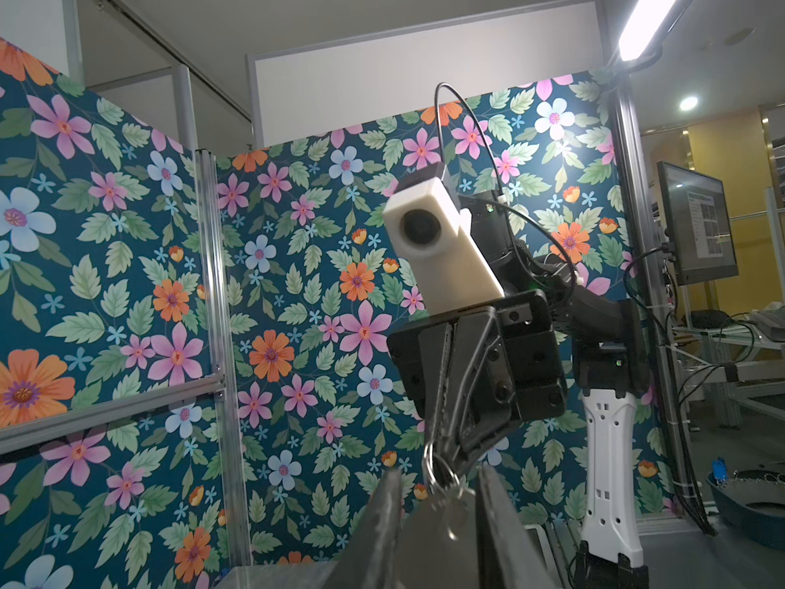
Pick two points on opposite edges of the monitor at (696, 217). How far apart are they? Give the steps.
Actual size ~ 19.8 cm
Edges: (688, 170), (707, 280)
Size in pixels = sqrt((707 - 688)**2 + (280 - 170)**2) = 112 px
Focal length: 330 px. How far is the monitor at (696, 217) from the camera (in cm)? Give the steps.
Depth = focal length * actual size / size in pixels = 330 * 19.8 / 112 = 58.3 cm
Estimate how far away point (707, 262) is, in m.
0.622
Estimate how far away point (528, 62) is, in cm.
85.3
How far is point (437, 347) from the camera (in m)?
0.181
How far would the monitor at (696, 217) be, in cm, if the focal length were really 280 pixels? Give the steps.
Depth = focal length * actual size / size in pixels = 280 * 19.8 / 112 = 49.5 cm
